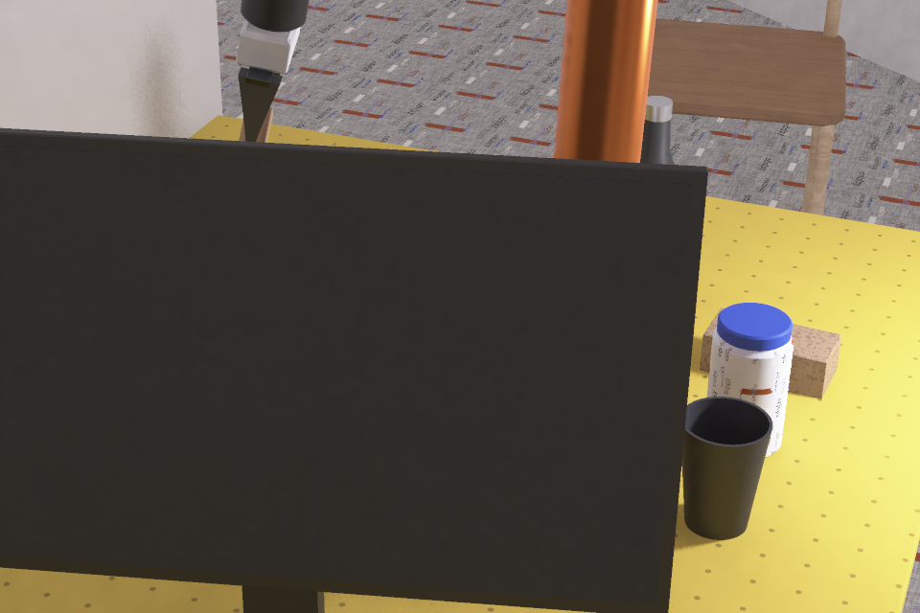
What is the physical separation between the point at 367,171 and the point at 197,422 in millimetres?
226

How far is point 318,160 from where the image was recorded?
3.547ft

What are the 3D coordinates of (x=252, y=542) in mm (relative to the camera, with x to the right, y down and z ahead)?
(-145, 165, 1229)

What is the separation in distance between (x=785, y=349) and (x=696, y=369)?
0.203m

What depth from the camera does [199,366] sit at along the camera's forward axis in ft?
3.815

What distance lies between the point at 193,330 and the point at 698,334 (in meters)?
0.814

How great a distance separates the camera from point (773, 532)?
1543 millimetres

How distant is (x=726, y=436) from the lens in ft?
5.082

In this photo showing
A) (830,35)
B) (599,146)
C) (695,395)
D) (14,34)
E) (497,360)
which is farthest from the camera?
(830,35)

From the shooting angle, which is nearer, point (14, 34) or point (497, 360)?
point (497, 360)

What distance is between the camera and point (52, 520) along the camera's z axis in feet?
4.062

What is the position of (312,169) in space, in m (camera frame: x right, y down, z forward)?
(-0.091, -0.085, 1.084)

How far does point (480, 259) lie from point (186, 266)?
7.49 inches

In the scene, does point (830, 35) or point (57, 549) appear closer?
point (57, 549)

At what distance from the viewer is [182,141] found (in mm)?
1087

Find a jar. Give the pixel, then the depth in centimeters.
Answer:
(753,360), 157.9 centimeters

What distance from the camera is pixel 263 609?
1271mm

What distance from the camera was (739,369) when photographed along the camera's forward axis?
5.209 feet
